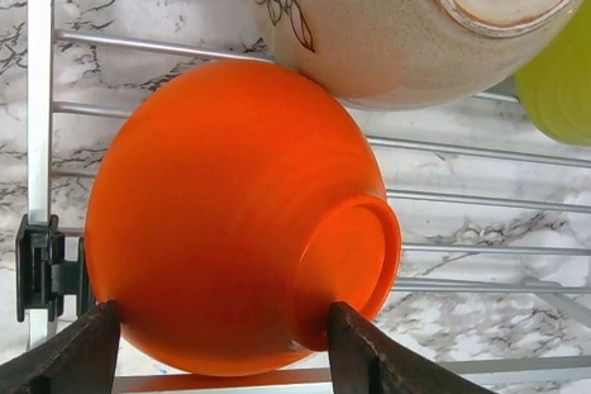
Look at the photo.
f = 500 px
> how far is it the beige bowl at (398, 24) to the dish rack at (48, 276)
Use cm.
12.6
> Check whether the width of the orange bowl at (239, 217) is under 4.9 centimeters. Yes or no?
No
